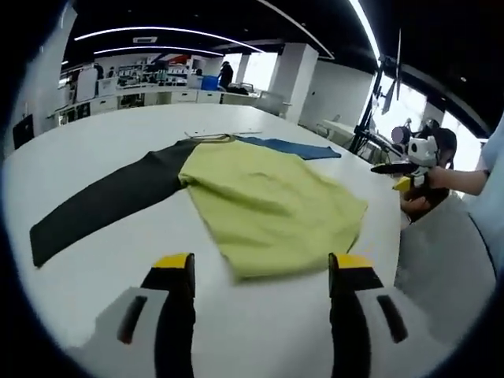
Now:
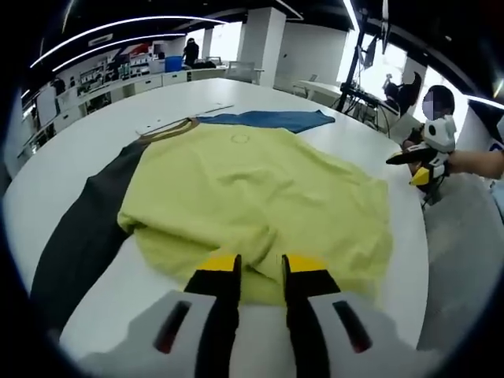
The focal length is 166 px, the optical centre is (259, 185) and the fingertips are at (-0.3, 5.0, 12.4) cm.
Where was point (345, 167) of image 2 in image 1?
[335, 184]
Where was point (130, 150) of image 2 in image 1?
[184, 143]
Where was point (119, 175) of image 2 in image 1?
[176, 155]
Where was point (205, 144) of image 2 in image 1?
[240, 153]
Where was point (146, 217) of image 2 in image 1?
[202, 178]
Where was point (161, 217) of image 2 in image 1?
[212, 180]
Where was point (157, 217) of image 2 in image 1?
[210, 180]
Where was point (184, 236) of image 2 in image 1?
[223, 194]
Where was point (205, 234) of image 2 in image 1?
[243, 193]
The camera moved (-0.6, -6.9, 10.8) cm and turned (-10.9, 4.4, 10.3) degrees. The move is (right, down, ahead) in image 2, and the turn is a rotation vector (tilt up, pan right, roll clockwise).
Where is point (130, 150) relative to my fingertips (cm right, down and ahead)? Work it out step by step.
Same point in image 1: (184, 143)
Lens distortion: too large to triangulate
Estimated depth ≈ 21.4 cm
Right of the camera ≈ -21.9 cm
Down from the camera ≈ -5.9 cm
Offset = (right, down, depth) - fingertips = (-21.9, -5.9, 21.4) - (-0.3, 5.0, 12.4) = (-21.6, -10.9, 9.0) cm
Between the fingers? no
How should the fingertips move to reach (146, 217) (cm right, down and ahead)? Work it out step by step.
Same point in image 1: (202, 178)
Lens distortion: too large to triangulate
Estimated depth ≈ 13.3 cm
Right of the camera ≈ -11.0 cm
Down from the camera ≈ 3.1 cm
Offset = (right, down, depth) - fingertips = (-11.0, 3.1, 13.3) - (-0.3, 5.0, 12.4) = (-10.7, -1.9, 0.9) cm
Between the fingers? no
